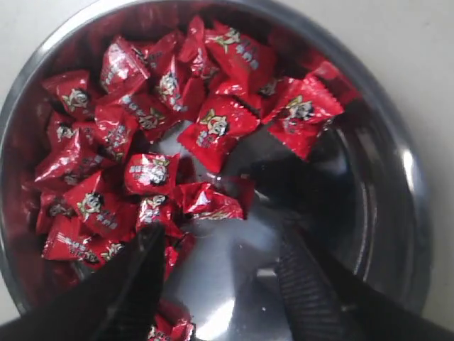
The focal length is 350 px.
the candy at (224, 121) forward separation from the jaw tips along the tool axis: 0.083 m
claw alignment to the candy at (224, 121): 0.001 m to the right; 0.023 m up
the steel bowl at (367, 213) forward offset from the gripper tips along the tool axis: 0.057 m
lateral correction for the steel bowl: right
